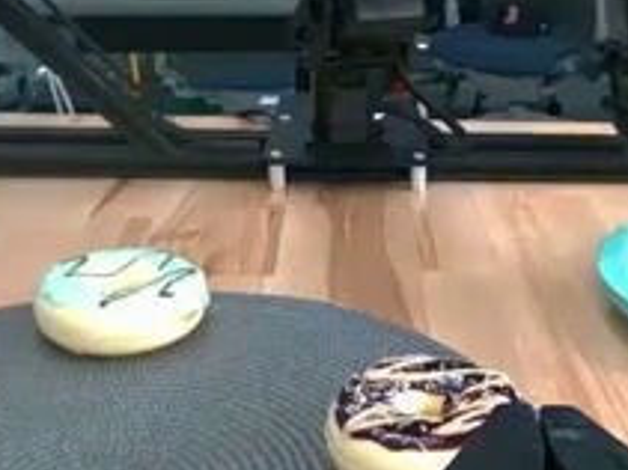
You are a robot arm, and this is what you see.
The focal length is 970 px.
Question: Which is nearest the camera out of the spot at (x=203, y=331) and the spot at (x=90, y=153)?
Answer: The spot at (x=203, y=331)

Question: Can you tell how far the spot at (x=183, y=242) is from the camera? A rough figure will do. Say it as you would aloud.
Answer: Sixty-six centimetres

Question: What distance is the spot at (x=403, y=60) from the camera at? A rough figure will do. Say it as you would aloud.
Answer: Seventy-four centimetres

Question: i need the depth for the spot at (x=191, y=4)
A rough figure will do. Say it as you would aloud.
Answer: One hundred twenty-six centimetres

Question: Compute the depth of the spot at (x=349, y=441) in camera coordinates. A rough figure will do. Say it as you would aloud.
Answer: Thirty-eight centimetres

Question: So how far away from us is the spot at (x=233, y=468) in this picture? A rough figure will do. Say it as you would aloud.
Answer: Forty-one centimetres

